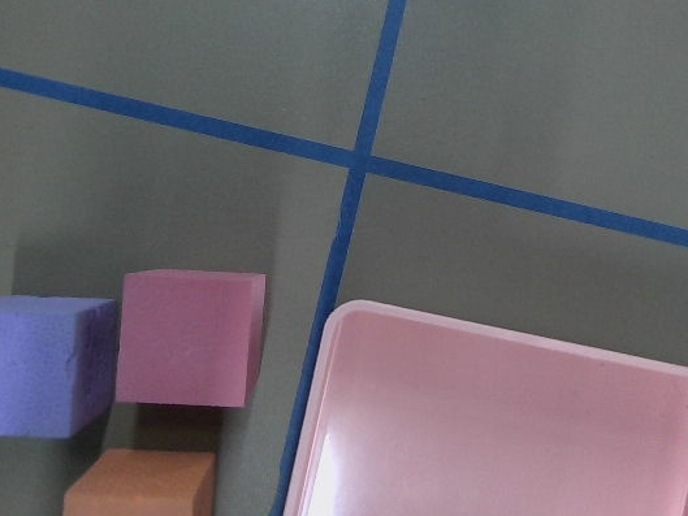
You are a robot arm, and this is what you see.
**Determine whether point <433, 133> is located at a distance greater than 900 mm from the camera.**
no

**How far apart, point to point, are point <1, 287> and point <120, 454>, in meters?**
0.115 m

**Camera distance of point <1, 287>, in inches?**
13.4 in

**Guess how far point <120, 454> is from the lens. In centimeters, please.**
34.1 cm

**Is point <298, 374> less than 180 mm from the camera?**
no

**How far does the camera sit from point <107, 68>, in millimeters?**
338 mm

